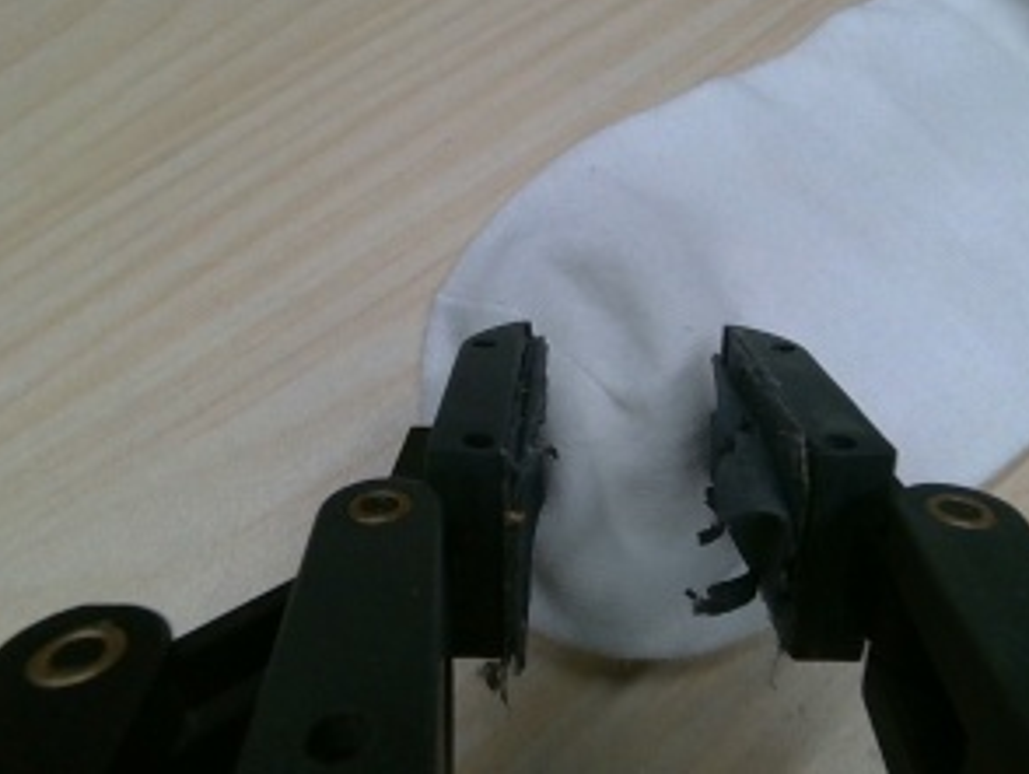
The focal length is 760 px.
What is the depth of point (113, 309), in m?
0.12
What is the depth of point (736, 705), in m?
0.10
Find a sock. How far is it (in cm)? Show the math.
Location: (978, 187)
Opposite edges: (794, 49), (1013, 456)
Apparent span = √((1013 − 794)² + (456 − 49)²) = 462 px
Physical span ≈ 8.3 cm
Depth = focal length × physical span / apparent span = 760 × 8.3 / 462 = 13.7 cm
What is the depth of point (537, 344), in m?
0.10
